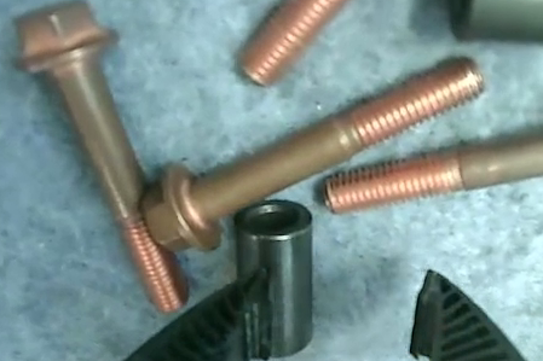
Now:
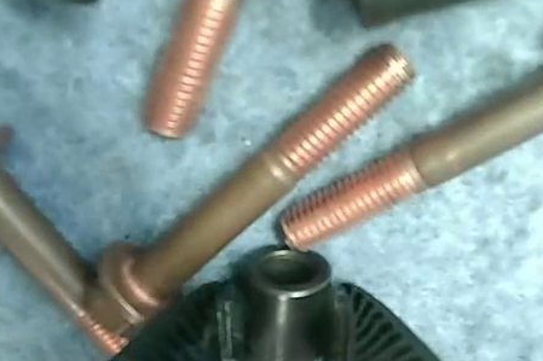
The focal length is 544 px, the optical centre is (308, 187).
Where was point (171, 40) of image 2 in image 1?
[290, 0]
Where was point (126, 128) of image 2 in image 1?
[218, 63]
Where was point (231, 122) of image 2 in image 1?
[313, 86]
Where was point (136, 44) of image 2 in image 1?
out of view
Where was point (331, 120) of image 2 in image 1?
[403, 108]
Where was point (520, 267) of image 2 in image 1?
[513, 278]
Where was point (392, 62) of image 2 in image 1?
[469, 74]
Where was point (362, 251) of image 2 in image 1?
[384, 229]
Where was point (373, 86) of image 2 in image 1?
[447, 89]
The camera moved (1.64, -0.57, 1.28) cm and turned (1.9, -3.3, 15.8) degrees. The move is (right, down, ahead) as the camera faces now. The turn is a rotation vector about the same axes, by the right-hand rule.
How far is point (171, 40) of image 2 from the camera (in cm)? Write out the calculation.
Same point in image 1: (290, 0)
Lens distortion: small
Without the rotation = (290, 0) rotated by (-1.9, 3.3, -15.8) degrees = (274, 28)
Parallax in x = 274 - 171 = 103 px
Pixels from centre = 274 - 308 = -34 px
Depth = (focal length * move right - pixels from centre * move ahead) / parallax = (544 * 1.64 - (-34) * 1.28) / 103 = (892.16 - (-43.52)) / 103 = 935.68 / 103 = 9.1 cm
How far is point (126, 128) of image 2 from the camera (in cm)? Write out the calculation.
Same point in image 1: (218, 63)
Lens distortion: small
Without the rotation = (218, 63) rotated by (-1.9, 3.3, -15.8) degrees = (223, 107)
Parallax in x = 223 - 126 = 97 px
Pixels from centre = 223 - 308 = -85 px
Depth = (focal length * move right - pixels from centre * move ahead) / parallax = (544 * 1.64 - (-85) * 1.28) / 97 = (892.16 - (-108.8)) / 97 = 1000.96 / 97 = 10.3 cm
